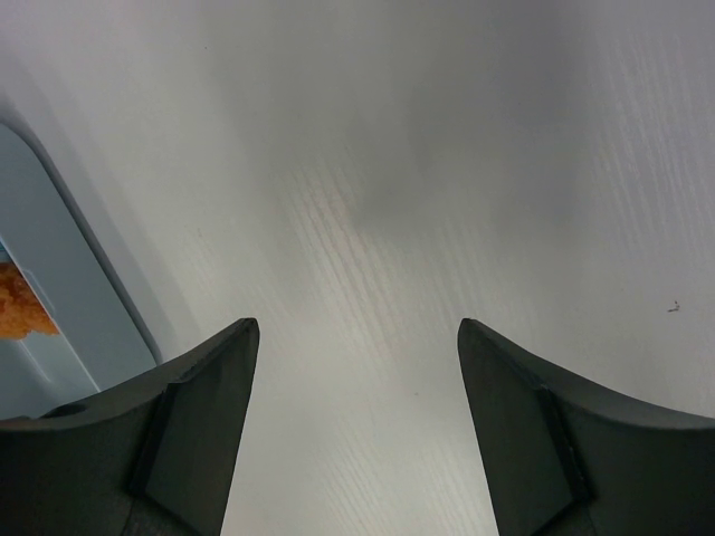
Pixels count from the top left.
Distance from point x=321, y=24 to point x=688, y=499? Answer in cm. Close to 17.3 cm.
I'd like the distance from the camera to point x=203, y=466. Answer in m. That's 0.100 m.
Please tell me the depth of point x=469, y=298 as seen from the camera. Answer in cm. 19.1 cm, roughly.
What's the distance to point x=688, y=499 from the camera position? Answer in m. I'd estimate 0.051 m.
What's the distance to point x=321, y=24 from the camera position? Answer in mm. I'd say 163 mm.
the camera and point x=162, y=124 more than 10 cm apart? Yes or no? yes
